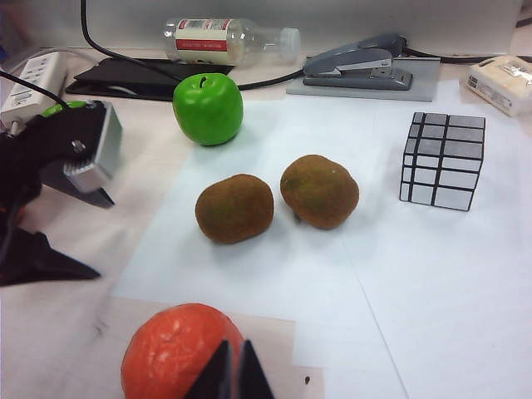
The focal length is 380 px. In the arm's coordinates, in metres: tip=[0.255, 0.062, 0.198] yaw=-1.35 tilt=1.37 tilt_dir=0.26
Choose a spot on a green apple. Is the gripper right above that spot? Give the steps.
Green apple: pixel (208, 99)
Where the gripper would land: below the image
Error right in the image ~ -0.083 m
Error up in the image ~ 0.321 m
Image right, in the arm's axes = (cos(yaw), sin(yaw)) = (cos(-1.35), sin(-1.35)) = (0.219, -0.976)
Image up, in the arm's axes = (-sin(yaw), cos(yaw)) = (0.976, 0.219)
Move = error right * image right + error up * image up = -0.083 * (0.219, -0.976) + 0.321 * (0.976, 0.219) = (0.295, 0.151) m
Target = tip + move = (0.255, 0.062) + (0.295, 0.151) = (0.550, 0.213) m
Length of the move = sqrt(0.295**2 + 0.151**2) = 0.331 m
Lined up (within 0.02 m)? 0.331 >= 0.02, so no
